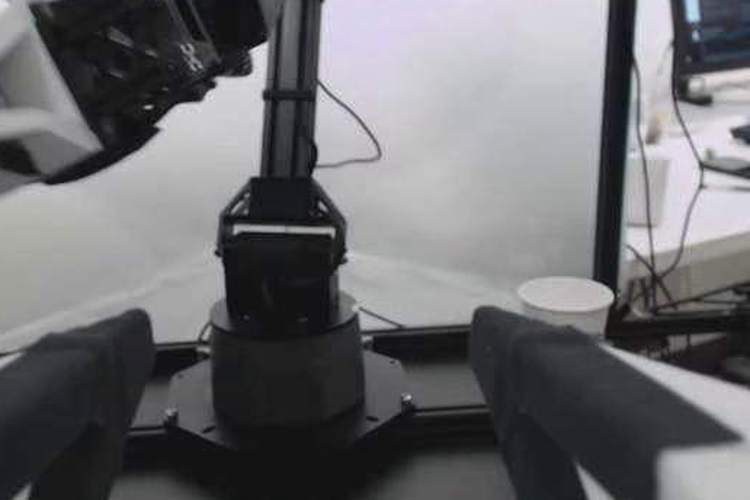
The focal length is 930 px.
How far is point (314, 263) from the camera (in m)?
0.665
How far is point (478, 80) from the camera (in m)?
0.891
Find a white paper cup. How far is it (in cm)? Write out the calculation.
Position in the image: (566, 304)
Endpoints: (518, 287), (608, 312)
Apparent size = √((608 - 518)² + (312 - 287)²) = 93 px
Actual size ≈ 8.0 cm
Distance from the camera = focal length × actual size / apparent size = 930 × 8.0 / 93 = 80.0 cm
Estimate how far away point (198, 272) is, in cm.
104.0
